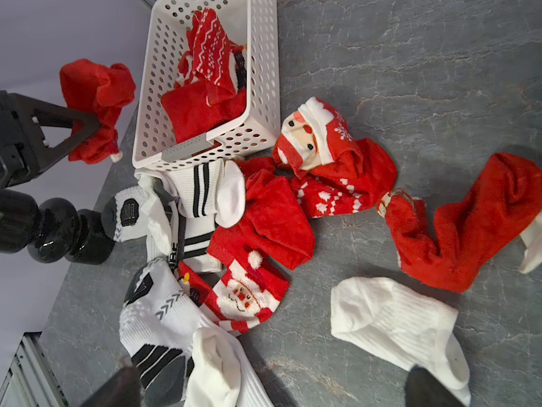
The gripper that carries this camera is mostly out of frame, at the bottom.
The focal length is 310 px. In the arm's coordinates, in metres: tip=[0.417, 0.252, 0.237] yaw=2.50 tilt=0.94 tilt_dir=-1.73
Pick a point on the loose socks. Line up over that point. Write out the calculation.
Loose socks: pixel (256, 219)
Spot straight below the gripper: (401, 351)
Offset right in the picture ≈ -0.138 m
Offset up in the picture ≈ 0.126 m
Picture right, in the arm's axes = (cos(yaw), sin(yaw)) = (cos(2.50), sin(2.50)) = (-0.801, 0.598)
Picture up, in the arm's axes = (-sin(yaw), cos(yaw)) = (-0.598, -0.801)
Move = offset right · picture right + offset up · picture up = -0.138 · (-0.801, 0.598) + 0.126 · (-0.598, -0.801) = (0.035, -0.183) m
Goal = tip + move = (0.417, 0.252) + (0.035, -0.183) = (0.452, 0.069) m
Length of the move = √(0.035² + (-0.183)²) = 0.186 m
Already lined up (within 0.02 m)? 0.186 ≥ 0.02, so no
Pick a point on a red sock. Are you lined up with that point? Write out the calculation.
Red sock: pixel (98, 85)
Spot straight below the gripper: (401, 351)
Offset right in the picture ≈ -0.220 m
Offset up in the picture ≈ 0.224 m
Picture right, in the arm's axes = (cos(yaw), sin(yaw)) = (cos(2.50), sin(2.50)) = (-0.801, 0.598)
Picture up, in the arm's axes = (-sin(yaw), cos(yaw)) = (-0.598, -0.801)
Move = offset right · picture right + offset up · picture up = -0.220 · (-0.801, 0.598) + 0.224 · (-0.598, -0.801) = (0.042, -0.311) m
Goal = tip + move = (0.417, 0.252) + (0.042, -0.311) = (0.459, -0.059) m
Length of the move = √(0.042² + (-0.311)²) = 0.314 m
Lined up (within 0.02 m)? 0.314 ≥ 0.02, so no
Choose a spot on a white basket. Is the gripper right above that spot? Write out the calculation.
White basket: pixel (267, 85)
Spot straight below the gripper: (401, 351)
Offset right in the picture ≈ -0.121 m
Offset up in the picture ≈ 0.287 m
Picture right, in the arm's axes = (cos(yaw), sin(yaw)) = (cos(2.50), sin(2.50)) = (-0.801, 0.598)
Picture up, in the arm's axes = (-sin(yaw), cos(yaw)) = (-0.598, -0.801)
Move = offset right · picture right + offset up · picture up = -0.121 · (-0.801, 0.598) + 0.287 · (-0.598, -0.801) = (-0.075, -0.302) m
Goal = tip + move = (0.417, 0.252) + (-0.075, -0.302) = (0.342, -0.050) m
Length of the move = √((-0.075)² + (-0.302)²) = 0.311 m
Lined up (within 0.02 m)? 0.311 ≥ 0.02, so no
